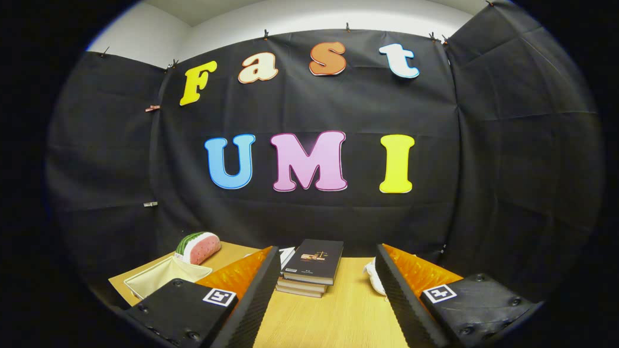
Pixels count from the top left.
What distance separates the black cloth wall @ [324, 218] from the camera? Report lengths in cm.
91.3 centimetres.
Estimate the distance that separates the black cloth wall @ [324, 218] and point [236, 185]. Report lengths in cm.
50.5 centimetres.
the depth at point [448, 202]? Report lengths in cm.
80.3 centimetres.
distance from camera to point [236, 185]? Report lengths in cm.
99.6 centimetres.
the camera and point [443, 211] more than 35 centimetres apart? Answer yes or no.
Yes.
Where along the depth axis is point [431, 176], counting from the camera? Report lengths in cm.
81.1 centimetres.
